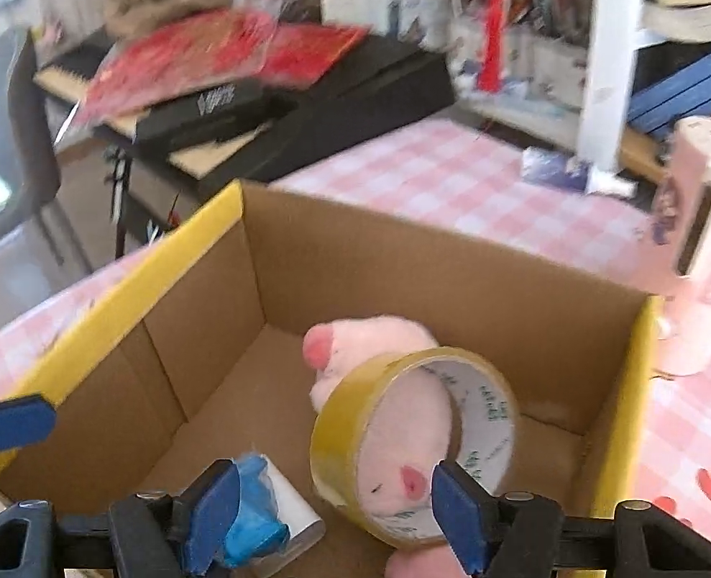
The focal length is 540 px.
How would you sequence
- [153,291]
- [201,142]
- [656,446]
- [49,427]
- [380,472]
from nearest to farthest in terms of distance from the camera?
1. [49,427]
2. [380,472]
3. [153,291]
4. [656,446]
5. [201,142]

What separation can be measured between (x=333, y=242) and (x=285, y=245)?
3.5cm

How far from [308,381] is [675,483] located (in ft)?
0.80

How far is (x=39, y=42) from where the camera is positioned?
1.87 m

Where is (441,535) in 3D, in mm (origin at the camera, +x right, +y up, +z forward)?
(37, -102, 205)

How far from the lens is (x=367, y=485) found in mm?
230

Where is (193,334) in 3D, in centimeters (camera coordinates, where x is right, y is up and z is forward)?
(-9.4, -2.5, 29.9)

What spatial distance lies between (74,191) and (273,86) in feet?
6.02

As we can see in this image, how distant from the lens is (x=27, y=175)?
1189mm

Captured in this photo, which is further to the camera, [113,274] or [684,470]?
[113,274]

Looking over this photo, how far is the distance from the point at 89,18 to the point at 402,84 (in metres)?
2.13

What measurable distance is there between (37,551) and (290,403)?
266 millimetres

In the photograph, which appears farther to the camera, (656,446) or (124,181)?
(124,181)

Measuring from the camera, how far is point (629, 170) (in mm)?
502

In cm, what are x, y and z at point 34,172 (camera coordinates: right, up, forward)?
(-83.1, 32.5, 119.9)

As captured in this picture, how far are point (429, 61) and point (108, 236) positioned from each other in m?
1.49

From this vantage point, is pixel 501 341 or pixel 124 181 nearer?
pixel 501 341

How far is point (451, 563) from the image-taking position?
7.77 inches

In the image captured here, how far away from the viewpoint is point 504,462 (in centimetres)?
22.7

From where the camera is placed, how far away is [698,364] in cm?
32.0

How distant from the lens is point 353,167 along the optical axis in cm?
54.8

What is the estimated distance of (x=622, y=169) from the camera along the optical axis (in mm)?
504

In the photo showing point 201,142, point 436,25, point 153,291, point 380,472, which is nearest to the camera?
point 380,472
